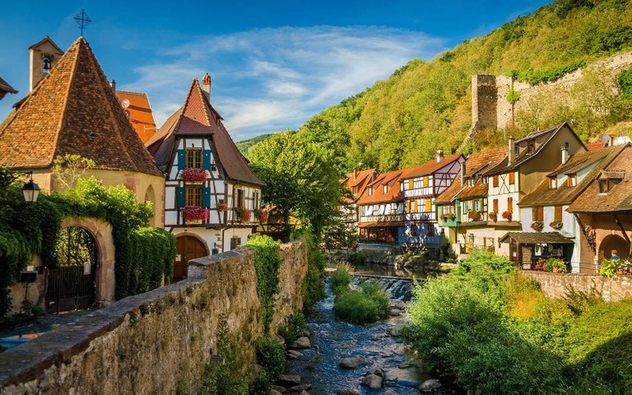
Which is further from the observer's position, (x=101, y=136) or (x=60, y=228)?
(x=101, y=136)

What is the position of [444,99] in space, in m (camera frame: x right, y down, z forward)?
(20.27, -15.35, 78.62)

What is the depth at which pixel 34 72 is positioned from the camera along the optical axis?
21.7m

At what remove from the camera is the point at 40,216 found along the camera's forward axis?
12625 mm

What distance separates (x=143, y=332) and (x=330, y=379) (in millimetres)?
9958

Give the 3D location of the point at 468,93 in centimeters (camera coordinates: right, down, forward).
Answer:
(2339, -1595, 7656)

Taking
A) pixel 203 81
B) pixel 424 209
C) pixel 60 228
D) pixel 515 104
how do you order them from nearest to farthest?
pixel 60 228
pixel 203 81
pixel 424 209
pixel 515 104

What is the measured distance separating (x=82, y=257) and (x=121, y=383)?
1151 cm

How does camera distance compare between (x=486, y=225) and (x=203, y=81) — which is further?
(x=486, y=225)

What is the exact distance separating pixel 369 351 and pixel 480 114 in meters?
54.4

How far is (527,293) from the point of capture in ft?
60.0

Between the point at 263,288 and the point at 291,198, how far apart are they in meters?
17.9

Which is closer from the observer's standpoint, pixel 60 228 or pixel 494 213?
pixel 60 228

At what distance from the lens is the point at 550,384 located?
12938 mm

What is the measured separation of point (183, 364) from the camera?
817 cm

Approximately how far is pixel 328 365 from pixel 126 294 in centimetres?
704

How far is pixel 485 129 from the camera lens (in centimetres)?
6481

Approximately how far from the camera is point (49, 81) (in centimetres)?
1986

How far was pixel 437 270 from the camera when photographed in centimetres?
4150

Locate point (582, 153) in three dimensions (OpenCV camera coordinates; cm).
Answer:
(1666, -276, 3127)

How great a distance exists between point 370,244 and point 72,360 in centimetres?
5075

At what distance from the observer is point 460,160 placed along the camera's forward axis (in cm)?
4850

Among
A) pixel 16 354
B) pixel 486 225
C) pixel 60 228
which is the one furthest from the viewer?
pixel 486 225
